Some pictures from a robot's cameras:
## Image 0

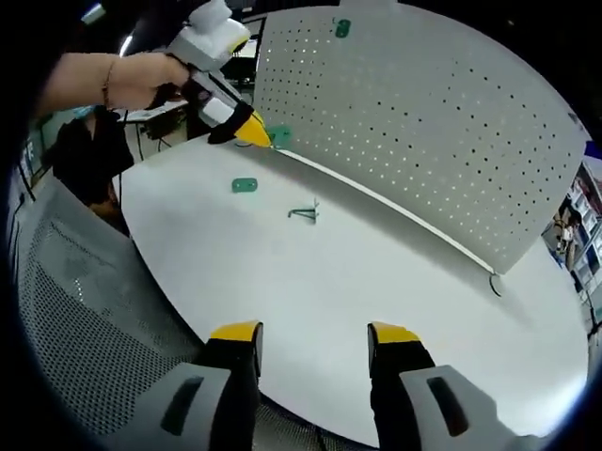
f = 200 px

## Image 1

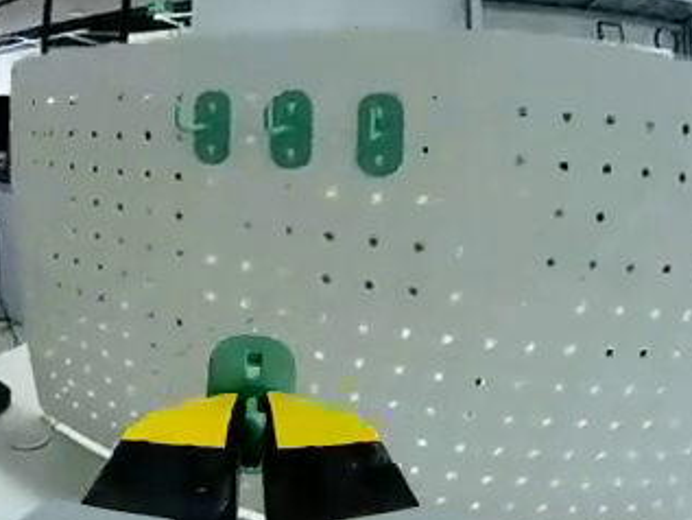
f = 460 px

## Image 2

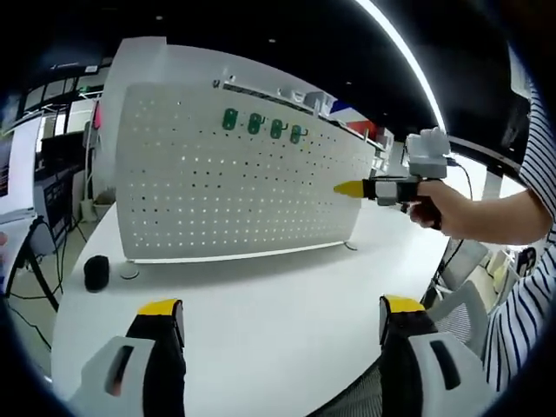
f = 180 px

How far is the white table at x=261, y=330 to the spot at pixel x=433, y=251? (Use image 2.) A straight line from the white table at x=261, y=330 to the spot at pixel x=433, y=251 would be 1018 mm long.
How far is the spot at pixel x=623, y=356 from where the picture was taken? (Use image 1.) The spot at pixel x=623, y=356 is at a depth of 243 mm.
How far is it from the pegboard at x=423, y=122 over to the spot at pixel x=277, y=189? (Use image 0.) The Euclidean distance from the pegboard at x=423, y=122 to the spot at pixel x=277, y=189 measures 280 mm.
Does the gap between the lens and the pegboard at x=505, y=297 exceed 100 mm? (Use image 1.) yes
